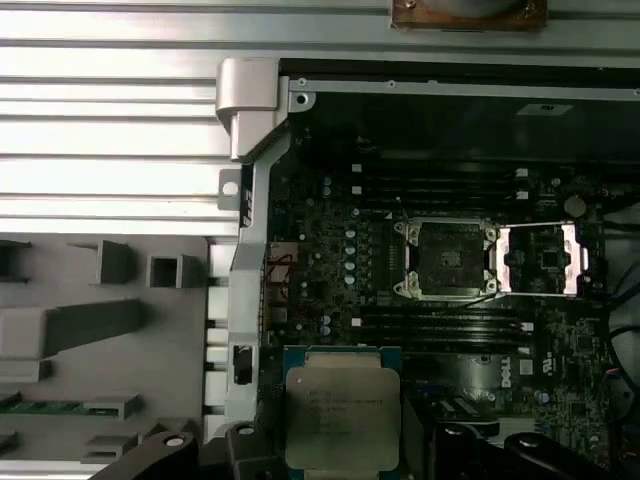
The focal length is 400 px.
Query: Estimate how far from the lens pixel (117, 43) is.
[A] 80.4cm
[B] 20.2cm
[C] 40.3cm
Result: C
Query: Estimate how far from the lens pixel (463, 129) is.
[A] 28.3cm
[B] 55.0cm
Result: A
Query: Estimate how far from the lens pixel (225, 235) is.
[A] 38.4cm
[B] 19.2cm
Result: A
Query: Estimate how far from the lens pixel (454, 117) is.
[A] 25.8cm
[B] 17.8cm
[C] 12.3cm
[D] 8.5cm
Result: A
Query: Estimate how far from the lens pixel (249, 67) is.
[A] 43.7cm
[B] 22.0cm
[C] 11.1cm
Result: B
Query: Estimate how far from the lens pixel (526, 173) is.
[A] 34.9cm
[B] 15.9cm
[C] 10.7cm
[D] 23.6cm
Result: A
